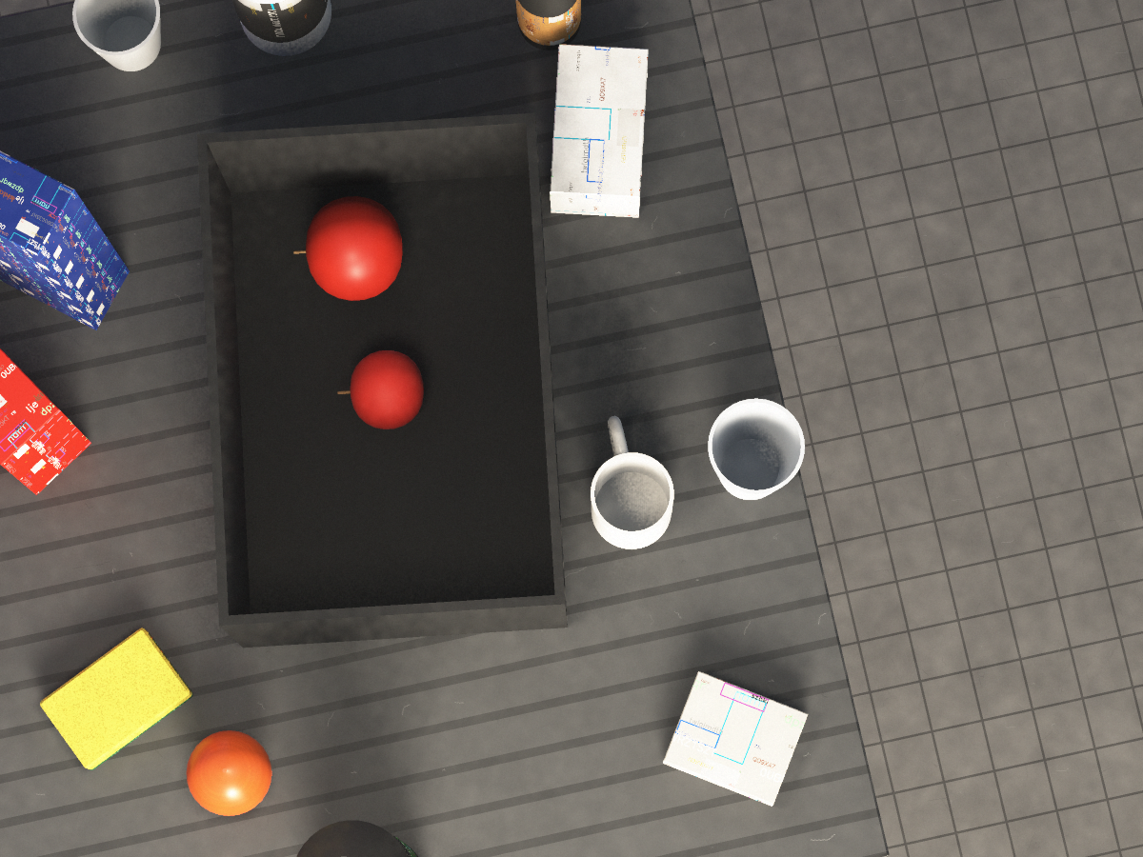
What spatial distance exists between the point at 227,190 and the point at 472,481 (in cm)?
30.8

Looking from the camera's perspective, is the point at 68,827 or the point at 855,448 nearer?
the point at 68,827

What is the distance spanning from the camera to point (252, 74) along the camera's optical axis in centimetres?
276.7

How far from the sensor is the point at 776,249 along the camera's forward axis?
3.553 m

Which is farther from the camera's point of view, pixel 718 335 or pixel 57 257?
pixel 718 335

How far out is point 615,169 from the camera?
2.676 metres

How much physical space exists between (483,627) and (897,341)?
1.005 metres

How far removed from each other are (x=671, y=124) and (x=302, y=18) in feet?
1.035

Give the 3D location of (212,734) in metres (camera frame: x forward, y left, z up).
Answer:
(2.637, 0.281, -0.240)

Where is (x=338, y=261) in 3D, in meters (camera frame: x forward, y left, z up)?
(2.658, 0.184, 0.132)

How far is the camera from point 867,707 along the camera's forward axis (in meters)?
3.474

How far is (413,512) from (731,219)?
353mm

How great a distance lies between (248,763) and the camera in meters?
2.615

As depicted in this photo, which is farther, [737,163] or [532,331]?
[737,163]

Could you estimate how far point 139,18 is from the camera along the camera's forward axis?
109.11 inches

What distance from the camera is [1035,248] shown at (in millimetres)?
3551

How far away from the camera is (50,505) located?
271.1 centimetres
